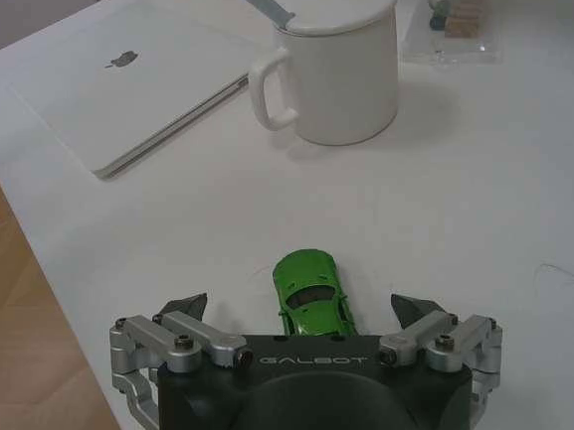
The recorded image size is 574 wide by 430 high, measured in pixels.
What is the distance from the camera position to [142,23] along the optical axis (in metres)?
0.508

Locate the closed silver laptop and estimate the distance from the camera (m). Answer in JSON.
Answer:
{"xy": [131, 79], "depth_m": 0.416}

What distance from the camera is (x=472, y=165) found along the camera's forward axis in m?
0.275

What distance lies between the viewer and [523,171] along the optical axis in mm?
264

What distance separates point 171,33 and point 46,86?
0.160 meters

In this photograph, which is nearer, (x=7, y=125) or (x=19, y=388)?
(x=7, y=125)

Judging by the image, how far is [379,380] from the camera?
11.5 centimetres

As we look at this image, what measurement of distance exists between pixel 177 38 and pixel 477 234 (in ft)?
1.307

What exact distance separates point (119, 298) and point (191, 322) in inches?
5.30

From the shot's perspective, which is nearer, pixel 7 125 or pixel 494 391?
pixel 494 391

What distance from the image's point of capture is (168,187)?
316 millimetres

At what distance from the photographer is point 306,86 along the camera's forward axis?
10.82 inches

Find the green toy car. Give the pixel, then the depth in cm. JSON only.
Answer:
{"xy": [312, 293], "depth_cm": 21.6}

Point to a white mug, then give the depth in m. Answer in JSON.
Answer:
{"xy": [337, 59], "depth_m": 0.255}

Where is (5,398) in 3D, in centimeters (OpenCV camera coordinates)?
(-76.4, 50.0, 103.8)

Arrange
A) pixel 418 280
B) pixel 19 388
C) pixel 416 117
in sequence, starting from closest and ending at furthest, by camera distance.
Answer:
1. pixel 418 280
2. pixel 416 117
3. pixel 19 388

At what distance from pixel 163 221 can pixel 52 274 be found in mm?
88

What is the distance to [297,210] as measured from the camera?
0.278 m

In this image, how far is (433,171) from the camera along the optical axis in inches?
10.96

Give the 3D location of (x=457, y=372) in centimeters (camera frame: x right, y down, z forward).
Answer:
(5.3, 4.9, 12.1)
